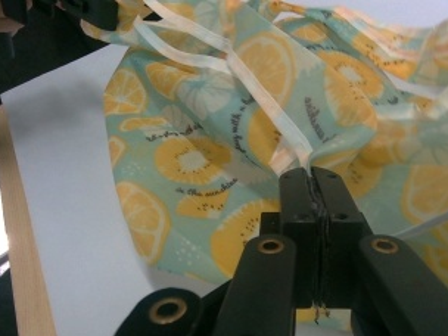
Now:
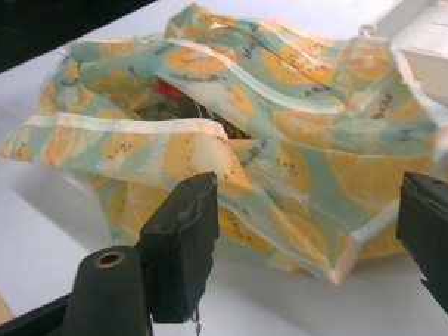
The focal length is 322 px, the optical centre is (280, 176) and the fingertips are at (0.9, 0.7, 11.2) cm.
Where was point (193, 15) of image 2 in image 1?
[262, 3]
